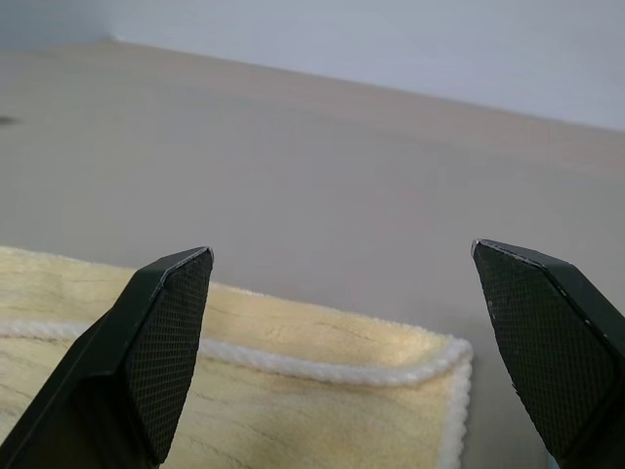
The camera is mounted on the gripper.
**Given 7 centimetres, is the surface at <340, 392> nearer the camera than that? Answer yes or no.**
no

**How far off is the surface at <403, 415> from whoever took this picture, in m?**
I'd estimate 0.150 metres.

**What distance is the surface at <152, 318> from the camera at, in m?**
The surface at <152, 318> sits about 0.066 metres away.

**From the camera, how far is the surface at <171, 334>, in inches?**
That's 2.9 inches.

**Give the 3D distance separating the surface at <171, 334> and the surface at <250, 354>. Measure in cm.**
It's about 10.6 centimetres.

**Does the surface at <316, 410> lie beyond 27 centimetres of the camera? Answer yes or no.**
no

